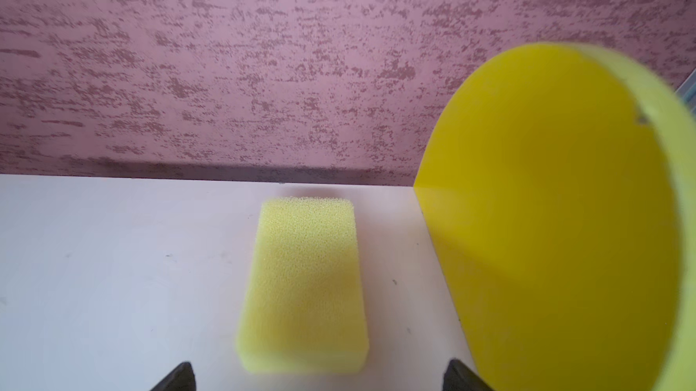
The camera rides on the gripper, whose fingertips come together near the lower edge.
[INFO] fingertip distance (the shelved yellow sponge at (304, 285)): 6.4 cm
